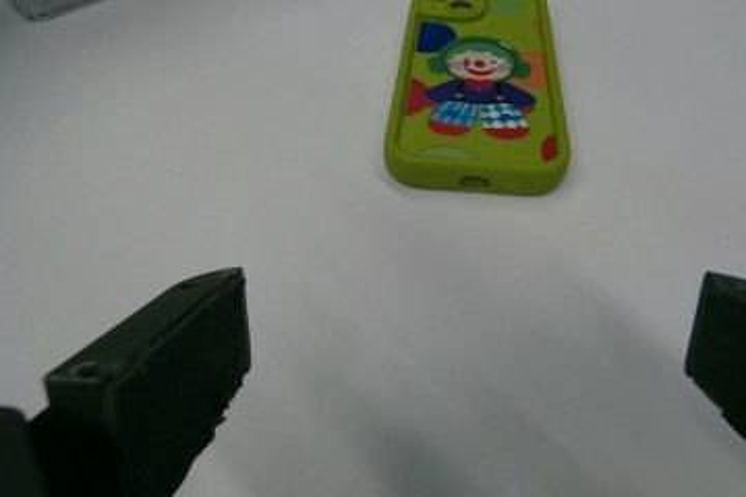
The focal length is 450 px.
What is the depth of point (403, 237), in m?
0.170
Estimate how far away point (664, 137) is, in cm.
19.8
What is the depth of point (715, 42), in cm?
24.0
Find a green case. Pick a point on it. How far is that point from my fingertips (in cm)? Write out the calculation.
Where the fingertips would meet: pixel (458, 274), depth ~ 11.2 cm
Green case: pixel (475, 129), depth ~ 18.8 cm
Forward = object depth - fingertip depth = 18.8 - 11.2 = 7.6 cm
Right of the fingertips ~ 1.3 cm
Down from the fingertips ~ -5.6 cm
Distance = sqrt(forward**2 + right**2 + down**2) = sqrt(7.6**2 + 1.3**2 + (-5.6)**2) = 9.5 cm
